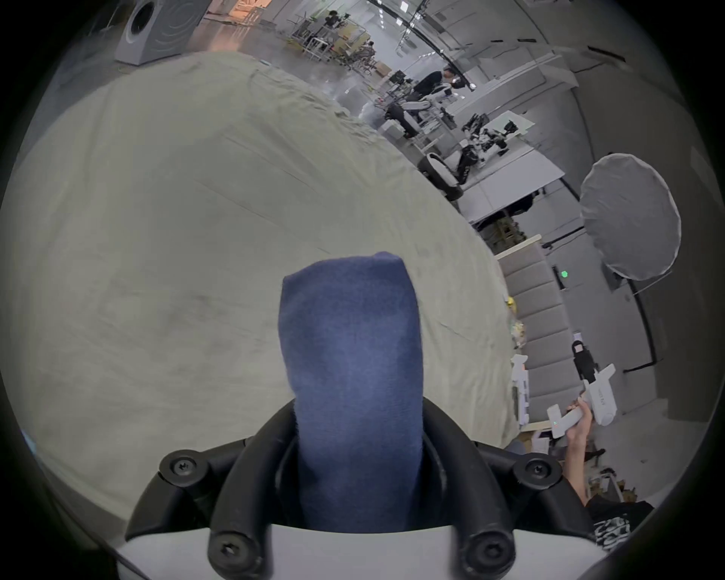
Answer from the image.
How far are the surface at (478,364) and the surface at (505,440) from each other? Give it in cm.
38.7cm
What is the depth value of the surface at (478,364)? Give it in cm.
56.3cm
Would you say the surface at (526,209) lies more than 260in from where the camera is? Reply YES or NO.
NO
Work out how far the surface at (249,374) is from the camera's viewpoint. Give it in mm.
191mm
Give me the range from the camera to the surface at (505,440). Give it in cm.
55.8cm
